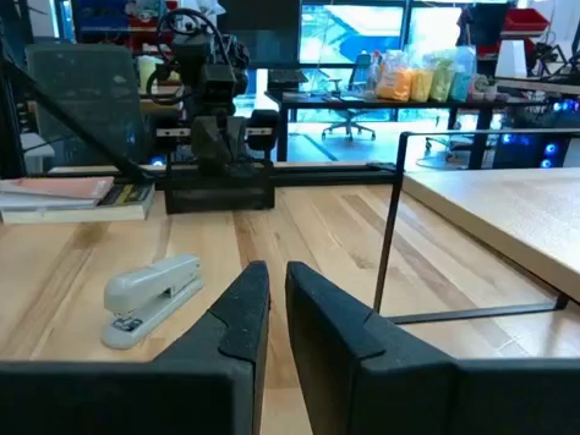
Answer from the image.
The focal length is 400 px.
Should a centred tool travel towards or away from the left side of the frame to grab the book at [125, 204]? Return JSON.
=> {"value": "towards"}
If a marble started at the book and rolled straight toward the right edge of the photo, would it cross the photo's centre line? Return JSON.
=> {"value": "yes"}
